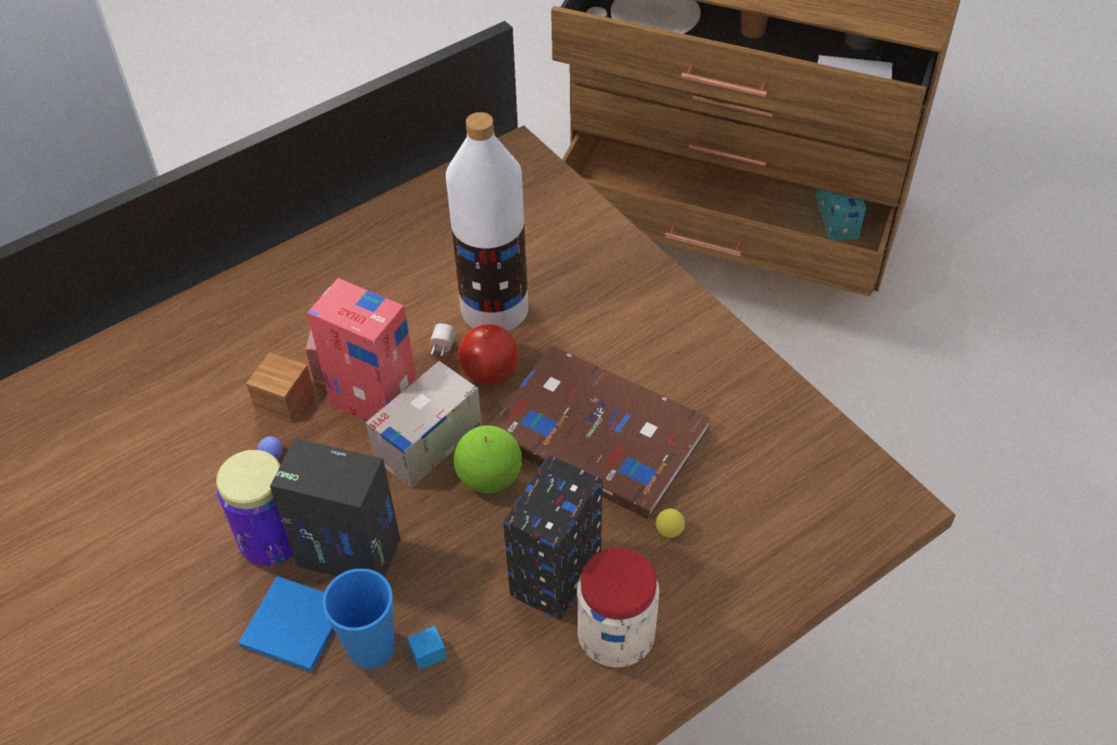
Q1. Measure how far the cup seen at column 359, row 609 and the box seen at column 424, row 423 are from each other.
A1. 0.23 m.

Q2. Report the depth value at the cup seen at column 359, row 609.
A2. 1.33 m.

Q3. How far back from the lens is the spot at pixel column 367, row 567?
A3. 1.37 m.

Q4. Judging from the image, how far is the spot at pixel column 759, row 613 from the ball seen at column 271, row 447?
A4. 0.59 m.

